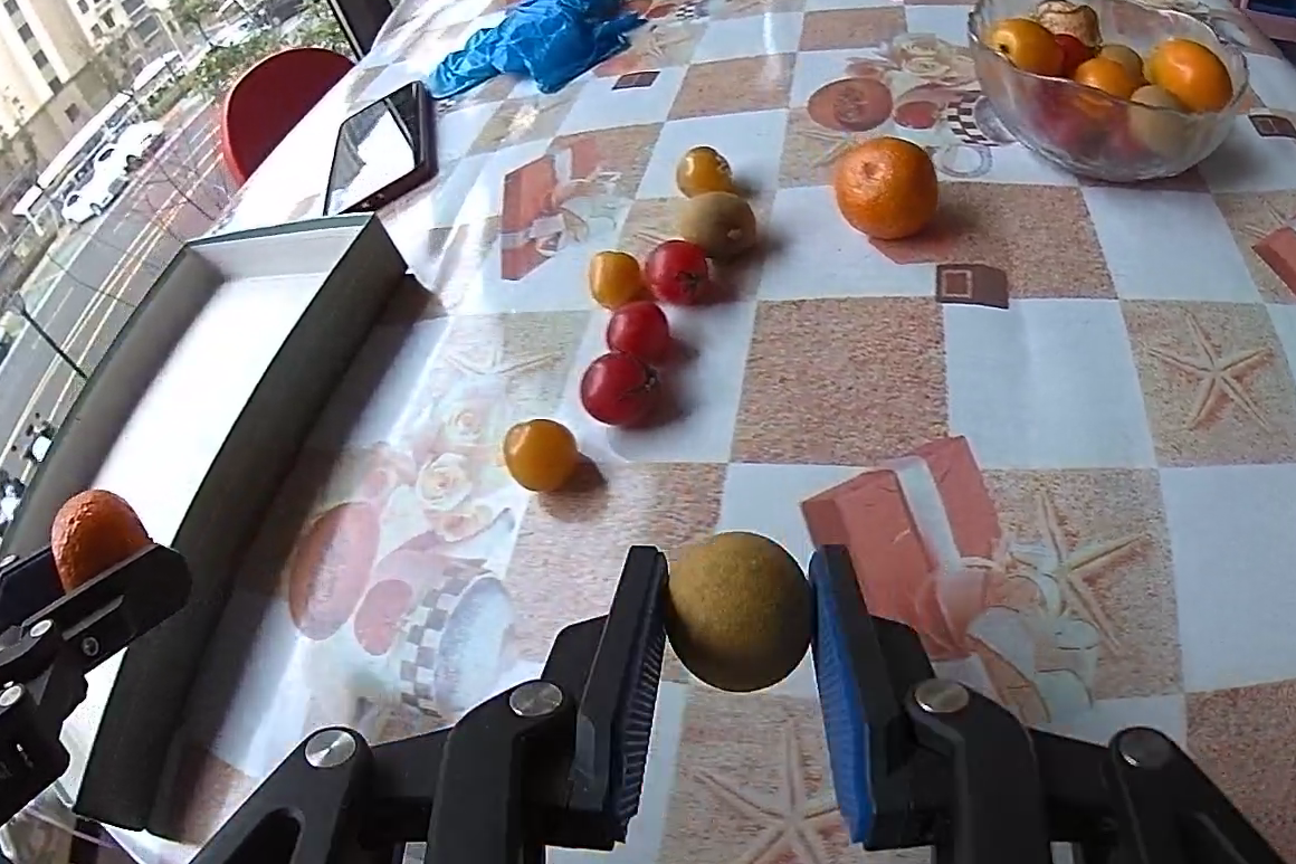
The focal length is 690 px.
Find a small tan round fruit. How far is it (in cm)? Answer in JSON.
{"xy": [741, 598], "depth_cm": 10.4}
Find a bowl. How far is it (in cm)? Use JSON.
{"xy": [1114, 139], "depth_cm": 21.6}
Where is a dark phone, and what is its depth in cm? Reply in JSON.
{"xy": [388, 139], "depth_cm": 39.5}
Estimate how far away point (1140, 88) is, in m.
0.214
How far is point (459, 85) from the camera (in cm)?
43.0
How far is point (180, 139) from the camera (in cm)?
246.5
